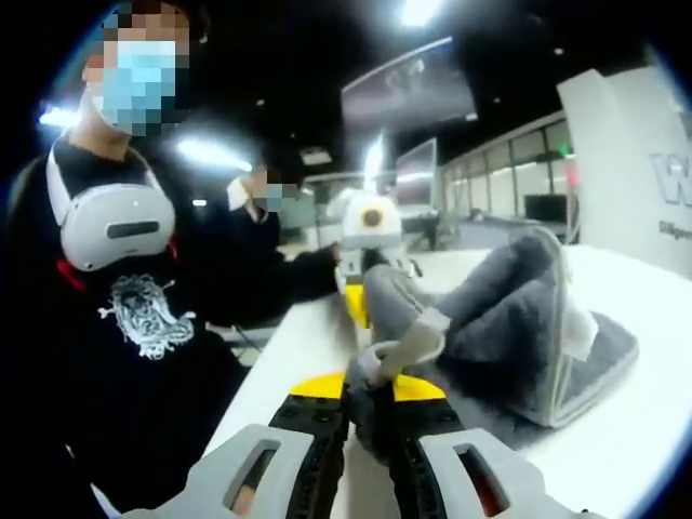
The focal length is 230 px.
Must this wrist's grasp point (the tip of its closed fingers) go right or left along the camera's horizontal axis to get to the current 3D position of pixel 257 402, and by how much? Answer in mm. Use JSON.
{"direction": "left", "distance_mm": 96}

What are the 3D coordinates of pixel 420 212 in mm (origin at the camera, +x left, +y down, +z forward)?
(-183, -182, 680)

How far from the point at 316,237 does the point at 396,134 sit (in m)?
3.578

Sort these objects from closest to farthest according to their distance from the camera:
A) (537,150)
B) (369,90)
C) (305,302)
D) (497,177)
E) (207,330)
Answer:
(207,330) < (305,302) < (369,90) < (537,150) < (497,177)

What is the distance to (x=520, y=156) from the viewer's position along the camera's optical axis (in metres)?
3.008

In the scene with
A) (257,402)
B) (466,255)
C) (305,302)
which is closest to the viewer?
(257,402)

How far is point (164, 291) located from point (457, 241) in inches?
112.58

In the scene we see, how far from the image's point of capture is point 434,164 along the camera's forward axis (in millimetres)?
636

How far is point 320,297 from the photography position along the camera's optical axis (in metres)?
0.390

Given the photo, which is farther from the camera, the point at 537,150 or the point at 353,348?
the point at 537,150

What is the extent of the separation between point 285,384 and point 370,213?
0.213 metres

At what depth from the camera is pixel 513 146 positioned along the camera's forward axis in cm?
313.0

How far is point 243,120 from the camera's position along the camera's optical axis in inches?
90.63

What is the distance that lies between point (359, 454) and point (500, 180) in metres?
5.033

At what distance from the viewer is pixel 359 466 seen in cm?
9.7

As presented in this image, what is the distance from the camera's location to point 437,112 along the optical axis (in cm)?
58.4

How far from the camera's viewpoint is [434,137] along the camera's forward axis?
2.043 ft

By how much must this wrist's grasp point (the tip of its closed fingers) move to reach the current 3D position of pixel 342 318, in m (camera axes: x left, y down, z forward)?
(0.037, 0.010, 0.179)

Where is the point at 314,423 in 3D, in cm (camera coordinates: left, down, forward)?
(1.6, 5.3, 6.6)

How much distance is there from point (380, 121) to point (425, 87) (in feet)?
0.808

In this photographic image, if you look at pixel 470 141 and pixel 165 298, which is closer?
pixel 165 298

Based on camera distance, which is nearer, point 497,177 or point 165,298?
point 165,298

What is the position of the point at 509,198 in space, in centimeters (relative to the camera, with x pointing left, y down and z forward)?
(-287.9, -140.5, 359.2)

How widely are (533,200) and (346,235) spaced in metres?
4.092

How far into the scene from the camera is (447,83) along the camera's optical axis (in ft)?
1.666

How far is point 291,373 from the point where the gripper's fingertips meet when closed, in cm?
10.8

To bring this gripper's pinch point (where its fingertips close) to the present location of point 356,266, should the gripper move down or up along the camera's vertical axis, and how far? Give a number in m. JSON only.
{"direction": "up", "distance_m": 0.060}
